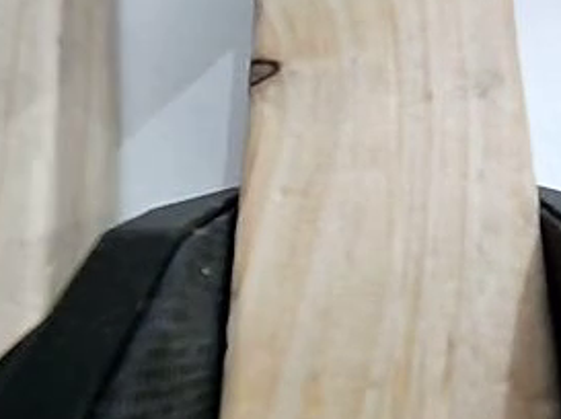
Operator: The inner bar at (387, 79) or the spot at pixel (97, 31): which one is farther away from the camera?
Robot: The spot at pixel (97, 31).
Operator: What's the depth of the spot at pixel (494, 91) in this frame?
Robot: 8.5 cm.
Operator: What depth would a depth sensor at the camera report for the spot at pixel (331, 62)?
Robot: 9.0 cm.
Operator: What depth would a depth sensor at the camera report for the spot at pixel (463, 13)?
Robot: 9.0 cm.
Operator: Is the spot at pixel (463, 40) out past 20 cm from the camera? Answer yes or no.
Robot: No.
